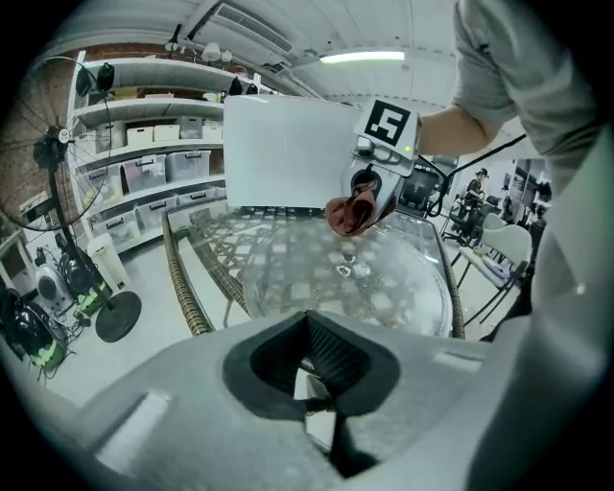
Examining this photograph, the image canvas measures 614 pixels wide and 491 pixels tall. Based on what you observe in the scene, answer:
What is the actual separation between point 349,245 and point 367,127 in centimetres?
19.2

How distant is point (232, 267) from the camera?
183 millimetres

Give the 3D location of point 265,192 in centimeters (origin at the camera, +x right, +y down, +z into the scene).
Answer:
(-9.3, -11.3, 31.4)

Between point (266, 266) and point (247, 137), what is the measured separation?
26.1cm

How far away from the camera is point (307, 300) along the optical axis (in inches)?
5.85

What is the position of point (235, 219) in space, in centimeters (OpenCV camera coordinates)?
(-16.8, -5.4, 32.3)

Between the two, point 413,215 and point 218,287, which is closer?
point 218,287

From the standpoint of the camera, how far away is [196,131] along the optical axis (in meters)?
1.047

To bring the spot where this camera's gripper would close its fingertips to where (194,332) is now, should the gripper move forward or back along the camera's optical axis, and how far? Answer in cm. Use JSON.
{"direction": "back", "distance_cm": 2.3}

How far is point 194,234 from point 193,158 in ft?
4.973

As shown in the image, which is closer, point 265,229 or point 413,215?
point 265,229

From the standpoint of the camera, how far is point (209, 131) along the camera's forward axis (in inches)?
45.35

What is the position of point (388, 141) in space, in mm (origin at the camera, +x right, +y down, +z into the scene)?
(113, -138, 160)

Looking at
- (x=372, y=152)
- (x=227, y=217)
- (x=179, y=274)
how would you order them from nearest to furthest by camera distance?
(x=179, y=274) < (x=372, y=152) < (x=227, y=217)

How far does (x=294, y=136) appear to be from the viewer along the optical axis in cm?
26.1

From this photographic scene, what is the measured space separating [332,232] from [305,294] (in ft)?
0.526

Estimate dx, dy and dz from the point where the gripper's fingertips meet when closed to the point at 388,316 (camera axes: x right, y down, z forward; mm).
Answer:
(80, 27, 23)

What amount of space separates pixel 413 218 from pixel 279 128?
0.510 metres

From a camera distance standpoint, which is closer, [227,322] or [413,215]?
[227,322]

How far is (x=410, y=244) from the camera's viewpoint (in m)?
0.277

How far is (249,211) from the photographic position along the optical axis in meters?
0.374

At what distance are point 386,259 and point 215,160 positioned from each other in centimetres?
200.7

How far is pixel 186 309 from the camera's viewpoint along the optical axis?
0.333ft

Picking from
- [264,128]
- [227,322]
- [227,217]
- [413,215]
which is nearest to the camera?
[227,322]

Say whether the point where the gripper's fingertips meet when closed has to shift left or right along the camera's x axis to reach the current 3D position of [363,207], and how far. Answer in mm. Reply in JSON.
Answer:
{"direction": "right", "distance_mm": 72}

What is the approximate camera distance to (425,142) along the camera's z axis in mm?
175

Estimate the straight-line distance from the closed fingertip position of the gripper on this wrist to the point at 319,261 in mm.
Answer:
103
